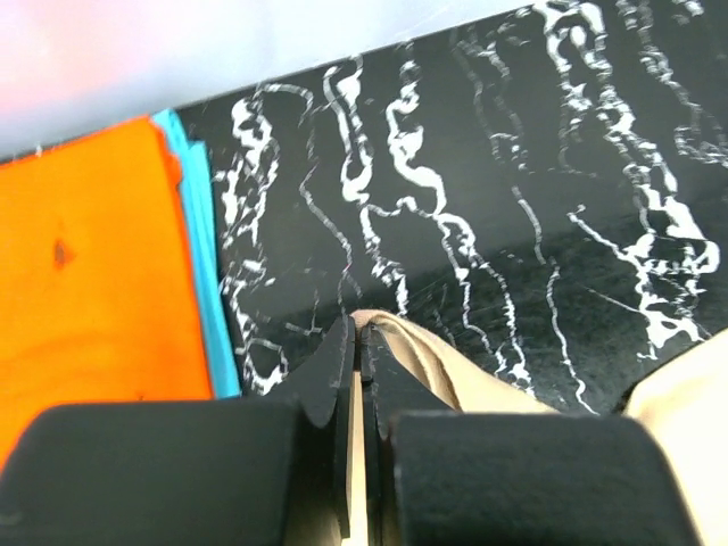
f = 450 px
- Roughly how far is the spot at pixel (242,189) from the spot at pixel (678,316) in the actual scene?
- 291 millimeters
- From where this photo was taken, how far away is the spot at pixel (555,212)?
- 285 millimeters
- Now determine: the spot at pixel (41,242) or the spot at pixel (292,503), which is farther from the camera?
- the spot at pixel (41,242)
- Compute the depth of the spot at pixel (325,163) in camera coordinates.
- 307 millimeters
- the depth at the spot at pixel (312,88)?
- 320 millimeters
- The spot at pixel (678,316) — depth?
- 264 millimeters
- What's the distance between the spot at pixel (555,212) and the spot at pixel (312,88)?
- 191 millimeters
